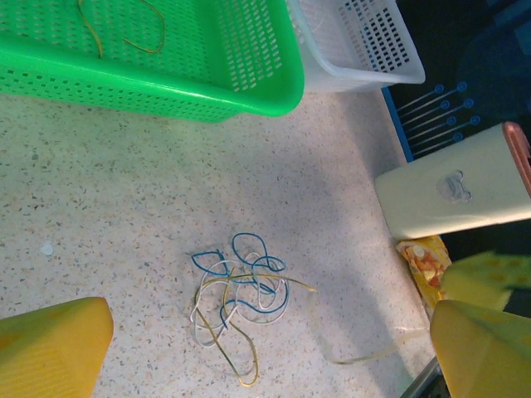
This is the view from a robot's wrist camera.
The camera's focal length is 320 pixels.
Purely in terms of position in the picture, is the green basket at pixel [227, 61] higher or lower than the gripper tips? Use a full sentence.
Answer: In the picture, the green basket at pixel [227, 61] appears higher than the gripper tips.
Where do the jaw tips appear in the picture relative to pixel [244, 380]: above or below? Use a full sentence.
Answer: The jaw tips appear above pixel [244, 380] in the picture.
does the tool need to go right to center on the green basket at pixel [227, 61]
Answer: No.
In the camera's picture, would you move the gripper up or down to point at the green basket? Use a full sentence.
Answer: To point straight at the green basket, the robot's hand shifts in its camera picture up.
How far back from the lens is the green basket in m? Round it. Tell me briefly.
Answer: The depth of the green basket is 0.38 metres.
